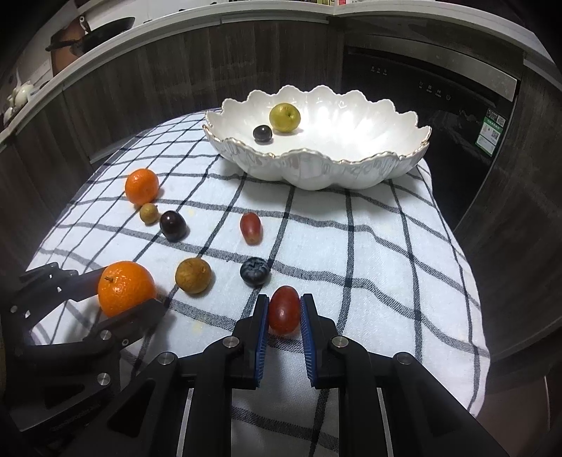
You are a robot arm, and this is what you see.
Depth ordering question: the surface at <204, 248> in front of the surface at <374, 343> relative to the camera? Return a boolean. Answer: false
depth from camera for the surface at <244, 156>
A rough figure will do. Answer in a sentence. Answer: From the viewpoint of this photo, the surface at <244, 156> is 173 millimeters away.
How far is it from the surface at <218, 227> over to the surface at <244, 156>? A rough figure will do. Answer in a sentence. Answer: The vector from the surface at <218, 227> to the surface at <244, 156> has a length of 69 millimeters.
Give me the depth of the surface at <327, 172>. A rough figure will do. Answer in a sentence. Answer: Along the camera's viewing axis, the surface at <327, 172> is 162 millimeters out.
